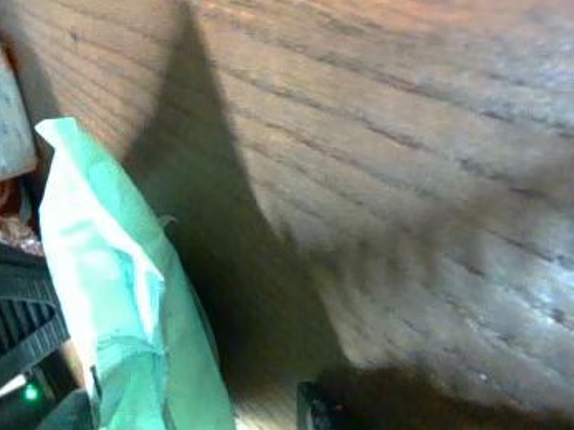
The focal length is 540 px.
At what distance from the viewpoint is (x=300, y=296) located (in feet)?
0.283

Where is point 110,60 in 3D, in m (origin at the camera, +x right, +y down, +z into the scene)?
(-0.038, -0.033, 0.111)

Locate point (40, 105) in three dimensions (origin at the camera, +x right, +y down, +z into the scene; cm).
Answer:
(-8.4, -3.8, 17.4)

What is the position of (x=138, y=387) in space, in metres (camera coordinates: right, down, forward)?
(-0.028, 0.033, 0.099)

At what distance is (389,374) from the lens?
7.5cm

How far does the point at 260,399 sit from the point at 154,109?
0.214ft

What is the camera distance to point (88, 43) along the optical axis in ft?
0.386

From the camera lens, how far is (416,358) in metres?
0.069

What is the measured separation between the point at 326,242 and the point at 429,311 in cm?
1.7

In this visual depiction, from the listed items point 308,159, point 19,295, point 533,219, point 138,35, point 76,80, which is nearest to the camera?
point 533,219

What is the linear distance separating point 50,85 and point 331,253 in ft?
0.395

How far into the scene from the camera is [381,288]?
6.9 centimetres

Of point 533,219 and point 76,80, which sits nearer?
point 533,219

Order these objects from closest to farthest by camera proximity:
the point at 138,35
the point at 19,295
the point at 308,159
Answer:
the point at 308,159
the point at 138,35
the point at 19,295

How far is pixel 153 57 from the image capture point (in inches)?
3.72

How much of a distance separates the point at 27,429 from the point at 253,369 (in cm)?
45.6

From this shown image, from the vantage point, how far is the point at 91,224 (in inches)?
4.10

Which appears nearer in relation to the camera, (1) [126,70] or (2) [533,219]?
(2) [533,219]

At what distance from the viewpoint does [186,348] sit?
10.6cm

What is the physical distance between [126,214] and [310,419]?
50 millimetres

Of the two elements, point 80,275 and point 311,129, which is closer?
point 311,129

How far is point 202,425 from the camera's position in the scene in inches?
4.19
